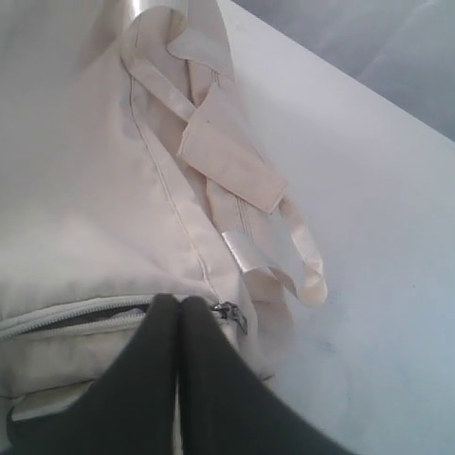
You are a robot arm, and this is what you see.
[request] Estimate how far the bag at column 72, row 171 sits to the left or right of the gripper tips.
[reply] Should be 0.077 metres left.
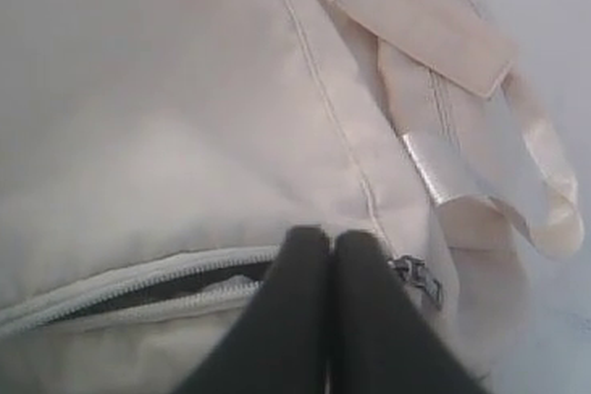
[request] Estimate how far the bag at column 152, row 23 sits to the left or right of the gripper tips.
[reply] Should be 0.076 metres left.
